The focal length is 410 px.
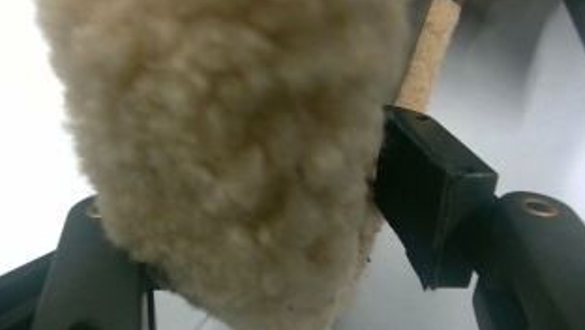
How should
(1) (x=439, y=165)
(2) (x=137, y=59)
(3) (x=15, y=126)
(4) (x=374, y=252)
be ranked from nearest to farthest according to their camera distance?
1. (2) (x=137, y=59)
2. (1) (x=439, y=165)
3. (4) (x=374, y=252)
4. (3) (x=15, y=126)

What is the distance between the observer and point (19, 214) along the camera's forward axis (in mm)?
139

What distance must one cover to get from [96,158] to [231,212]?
2.3 centimetres

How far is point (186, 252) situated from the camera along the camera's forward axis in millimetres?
67

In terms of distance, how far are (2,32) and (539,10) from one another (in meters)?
0.254

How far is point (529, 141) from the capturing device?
148mm

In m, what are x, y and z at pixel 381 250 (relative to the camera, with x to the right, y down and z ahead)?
(0.028, 0.027, 0.129)

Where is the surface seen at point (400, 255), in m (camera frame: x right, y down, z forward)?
(0.033, 0.028, 0.127)

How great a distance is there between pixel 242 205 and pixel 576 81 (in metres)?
0.159

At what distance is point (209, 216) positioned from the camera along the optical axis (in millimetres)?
64

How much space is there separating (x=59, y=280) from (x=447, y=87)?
0.489ft

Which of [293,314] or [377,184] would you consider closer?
[293,314]

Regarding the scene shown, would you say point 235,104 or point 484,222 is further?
point 484,222

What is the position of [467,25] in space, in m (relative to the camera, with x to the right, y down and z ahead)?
(0.077, -0.062, 0.181)

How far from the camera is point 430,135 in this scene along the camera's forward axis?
0.283ft

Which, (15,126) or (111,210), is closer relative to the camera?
(111,210)

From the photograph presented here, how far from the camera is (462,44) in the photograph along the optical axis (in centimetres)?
17.5

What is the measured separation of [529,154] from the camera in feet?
0.476

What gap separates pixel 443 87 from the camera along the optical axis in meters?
0.163

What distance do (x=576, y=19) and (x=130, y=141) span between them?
5.77 inches

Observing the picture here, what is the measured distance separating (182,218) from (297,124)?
0.024 metres

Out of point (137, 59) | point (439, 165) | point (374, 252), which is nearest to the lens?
point (137, 59)

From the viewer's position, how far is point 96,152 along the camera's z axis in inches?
2.46
